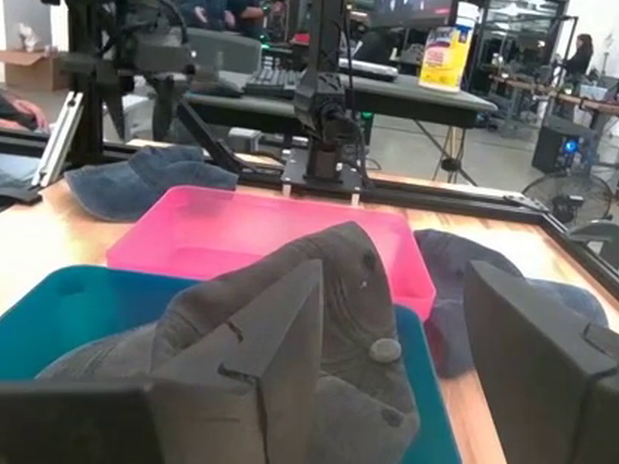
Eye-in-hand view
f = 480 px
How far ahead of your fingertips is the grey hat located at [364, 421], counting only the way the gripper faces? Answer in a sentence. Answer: Ignoring sideways offset, the grey hat located at [364, 421] is ahead of the fingertips along the gripper's pointing direction by 5.4 centimeters.
